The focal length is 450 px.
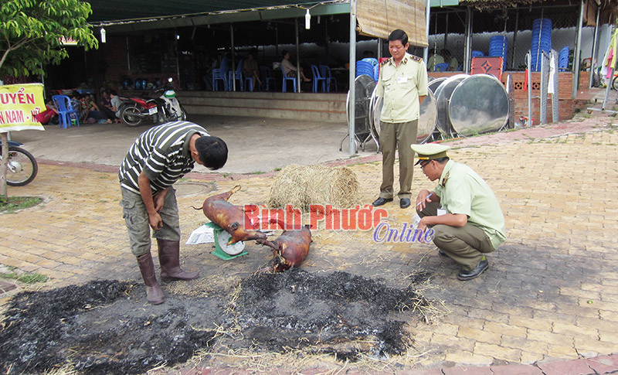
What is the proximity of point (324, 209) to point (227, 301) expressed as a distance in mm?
2172

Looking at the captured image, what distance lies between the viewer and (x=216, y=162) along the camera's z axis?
291 cm

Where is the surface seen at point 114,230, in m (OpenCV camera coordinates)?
(-2.24, 0.50, 5.17)

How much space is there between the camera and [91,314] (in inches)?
131

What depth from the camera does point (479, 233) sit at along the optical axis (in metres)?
3.50

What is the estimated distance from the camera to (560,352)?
2699 millimetres

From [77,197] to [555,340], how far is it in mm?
6252

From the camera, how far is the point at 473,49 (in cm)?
1616

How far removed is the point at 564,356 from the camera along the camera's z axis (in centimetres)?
267

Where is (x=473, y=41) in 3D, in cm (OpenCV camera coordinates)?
(589, -524, 1608)

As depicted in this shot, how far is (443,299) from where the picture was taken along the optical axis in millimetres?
3340

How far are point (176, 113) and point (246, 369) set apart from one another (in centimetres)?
1194

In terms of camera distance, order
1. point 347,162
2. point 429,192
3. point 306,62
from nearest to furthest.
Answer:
1. point 429,192
2. point 347,162
3. point 306,62

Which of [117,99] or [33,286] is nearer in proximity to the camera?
[33,286]

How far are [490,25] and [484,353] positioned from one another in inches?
598

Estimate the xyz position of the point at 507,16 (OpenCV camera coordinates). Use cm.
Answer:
(611, -527, 1383)

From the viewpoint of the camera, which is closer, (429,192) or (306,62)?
(429,192)

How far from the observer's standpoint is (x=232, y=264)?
13.5 feet

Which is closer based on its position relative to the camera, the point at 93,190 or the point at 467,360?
the point at 467,360

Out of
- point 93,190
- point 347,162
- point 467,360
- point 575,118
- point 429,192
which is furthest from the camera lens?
point 575,118

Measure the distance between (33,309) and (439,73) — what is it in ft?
41.1

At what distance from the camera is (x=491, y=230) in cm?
351

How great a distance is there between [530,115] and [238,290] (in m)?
10.1
